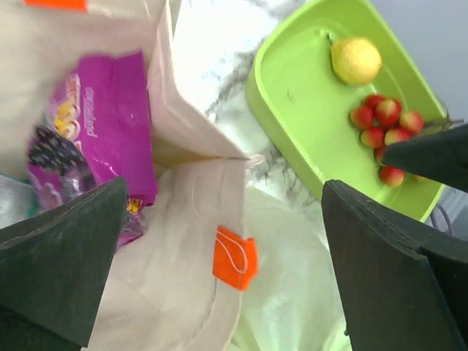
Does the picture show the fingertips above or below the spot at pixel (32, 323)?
above
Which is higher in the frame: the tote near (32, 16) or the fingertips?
the tote near (32, 16)
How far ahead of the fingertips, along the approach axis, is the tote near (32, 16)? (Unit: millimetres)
137
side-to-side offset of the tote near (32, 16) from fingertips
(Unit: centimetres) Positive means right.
-13.7
